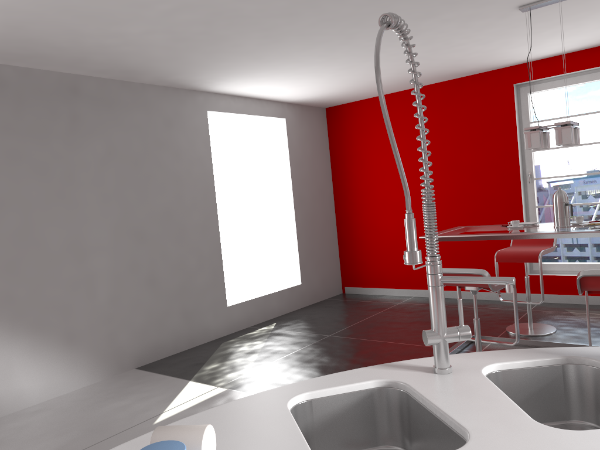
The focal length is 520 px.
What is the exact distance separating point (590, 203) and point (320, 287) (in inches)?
131

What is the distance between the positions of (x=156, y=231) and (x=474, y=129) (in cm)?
371

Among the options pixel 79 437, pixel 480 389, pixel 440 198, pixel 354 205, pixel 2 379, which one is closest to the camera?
pixel 480 389

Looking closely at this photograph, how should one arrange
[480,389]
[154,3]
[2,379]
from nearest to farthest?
1. [480,389]
2. [154,3]
3. [2,379]

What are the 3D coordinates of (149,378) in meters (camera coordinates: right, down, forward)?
(-1.26, 1.29, 4.36)

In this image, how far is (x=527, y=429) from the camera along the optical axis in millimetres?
1025

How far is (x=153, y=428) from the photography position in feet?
11.0

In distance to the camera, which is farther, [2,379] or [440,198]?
[440,198]

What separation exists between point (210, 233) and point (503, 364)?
4.32m

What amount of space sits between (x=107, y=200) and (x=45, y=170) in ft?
1.90

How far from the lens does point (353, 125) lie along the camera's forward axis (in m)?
6.95

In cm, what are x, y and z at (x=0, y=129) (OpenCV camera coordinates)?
(-223, -72, 388)

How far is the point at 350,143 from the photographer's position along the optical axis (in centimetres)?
702

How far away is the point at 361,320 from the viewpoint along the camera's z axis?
5643 millimetres

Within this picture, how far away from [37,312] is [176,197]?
5.47 ft

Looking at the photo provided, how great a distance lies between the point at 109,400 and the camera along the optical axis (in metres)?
3.93

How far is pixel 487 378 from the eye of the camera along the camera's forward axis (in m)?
1.32

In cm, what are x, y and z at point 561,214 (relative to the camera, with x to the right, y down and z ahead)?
(185, -7, 367)

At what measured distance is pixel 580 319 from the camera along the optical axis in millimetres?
4906

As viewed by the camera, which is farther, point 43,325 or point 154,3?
point 43,325

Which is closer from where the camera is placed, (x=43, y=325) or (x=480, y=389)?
(x=480, y=389)

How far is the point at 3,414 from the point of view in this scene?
3811 millimetres

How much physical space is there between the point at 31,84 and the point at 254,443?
155 inches
